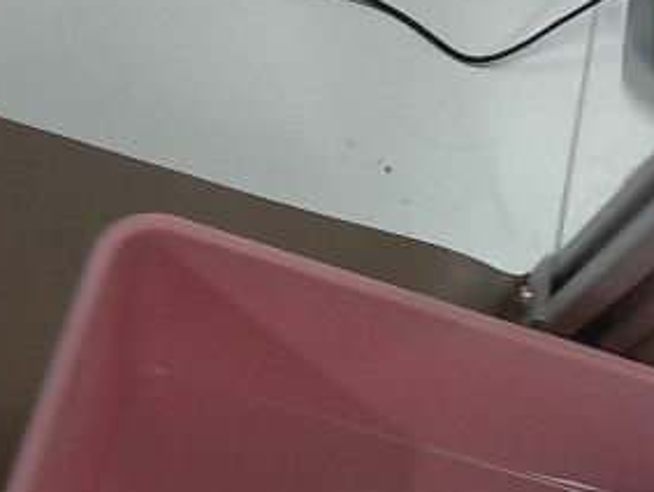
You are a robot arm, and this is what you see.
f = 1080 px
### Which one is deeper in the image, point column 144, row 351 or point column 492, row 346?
point column 144, row 351

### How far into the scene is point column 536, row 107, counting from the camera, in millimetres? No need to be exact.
552

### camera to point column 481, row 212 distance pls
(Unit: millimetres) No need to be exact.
522

